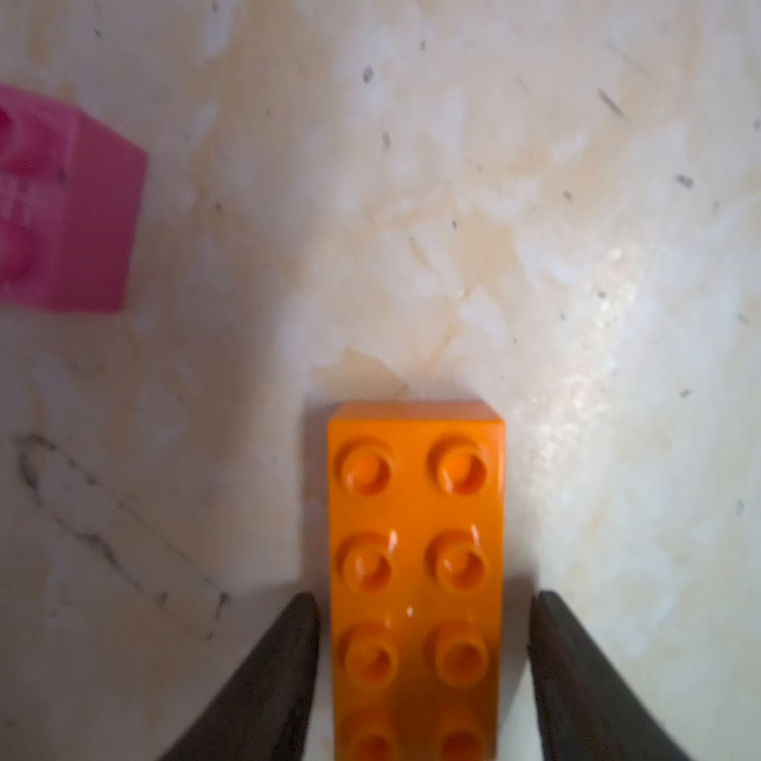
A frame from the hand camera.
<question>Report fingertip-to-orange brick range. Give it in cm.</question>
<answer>Something like 4 centimetres.</answer>
